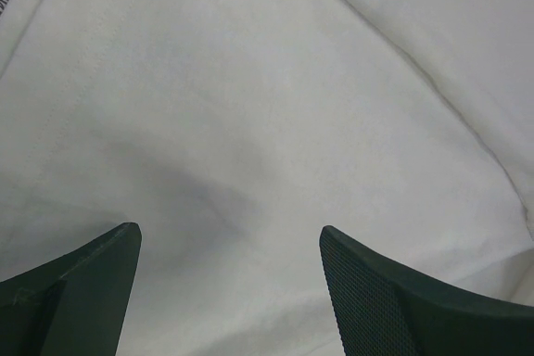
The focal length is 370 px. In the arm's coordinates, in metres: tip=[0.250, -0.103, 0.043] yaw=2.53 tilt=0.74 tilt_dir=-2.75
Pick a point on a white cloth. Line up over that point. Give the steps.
White cloth: at (217, 107)
Going straight down, the gripper lands at: (200, 212)
Error right in the image ≈ 0.008 m
Error up in the image ≈ 0.050 m
Image right, in the arm's axes = (cos(yaw), sin(yaw)) = (cos(2.53), sin(2.53)) = (-0.819, 0.574)
Image up, in the arm's axes = (-sin(yaw), cos(yaw)) = (-0.574, -0.819)
Move = error right · image right + error up · image up = 0.008 · (-0.819, 0.574) + 0.050 · (-0.574, -0.819) = (-0.035, -0.036) m
New position = tip + move = (0.250, -0.103) + (-0.035, -0.036) = (0.215, -0.139) m
Length of the move = √((-0.035)² + (-0.036)²) = 0.050 m
Lined up before the move (within 0.02 m)? 0.050 ≥ 0.02, so no
